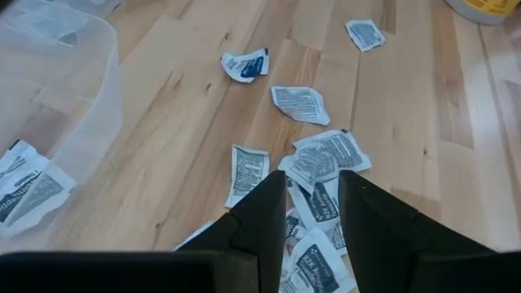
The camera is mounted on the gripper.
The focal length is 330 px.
open gripper how much for the white packet at pixel (296, 100)? Roughly is fine. 46 mm
